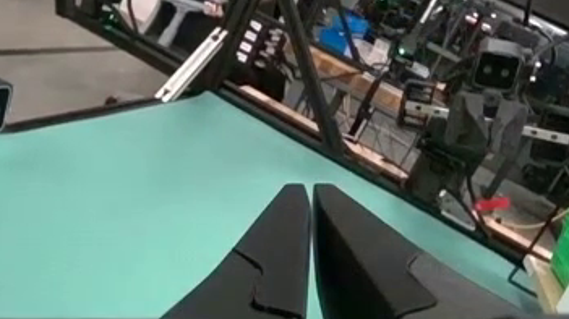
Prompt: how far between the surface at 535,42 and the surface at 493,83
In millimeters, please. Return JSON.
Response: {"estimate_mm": 74}

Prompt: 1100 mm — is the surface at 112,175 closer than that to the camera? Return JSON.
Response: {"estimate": true}

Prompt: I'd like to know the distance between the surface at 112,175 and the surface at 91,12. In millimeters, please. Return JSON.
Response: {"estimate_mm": 492}

